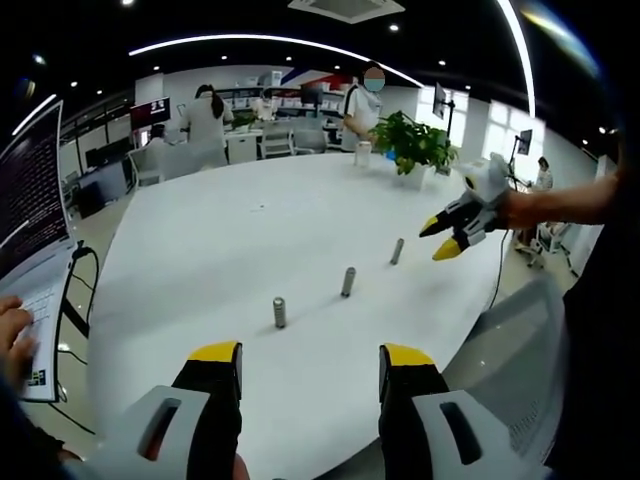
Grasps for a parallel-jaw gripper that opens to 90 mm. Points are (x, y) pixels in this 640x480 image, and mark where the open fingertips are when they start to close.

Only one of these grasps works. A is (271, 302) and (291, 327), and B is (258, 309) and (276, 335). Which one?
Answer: A

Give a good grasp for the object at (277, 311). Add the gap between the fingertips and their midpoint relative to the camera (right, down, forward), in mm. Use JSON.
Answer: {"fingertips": [[265, 311], [295, 318]], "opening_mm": 42, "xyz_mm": [-47, 90, 276]}

